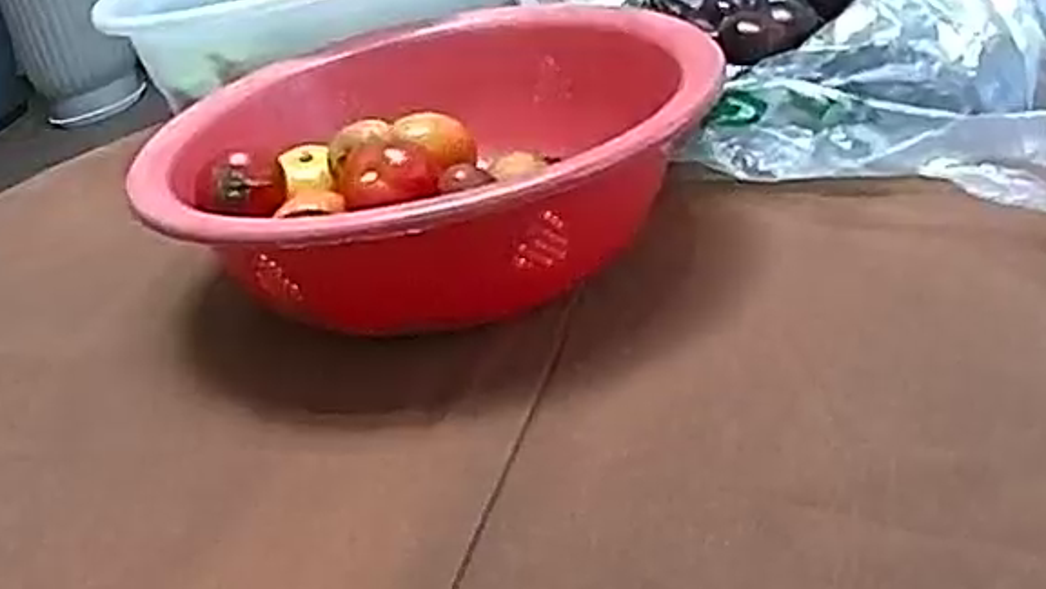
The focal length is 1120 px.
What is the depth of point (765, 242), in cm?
34.1
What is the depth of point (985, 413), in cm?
25.2
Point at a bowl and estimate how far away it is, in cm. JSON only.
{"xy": [607, 93], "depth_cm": 38.5}
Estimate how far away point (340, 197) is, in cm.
34.3
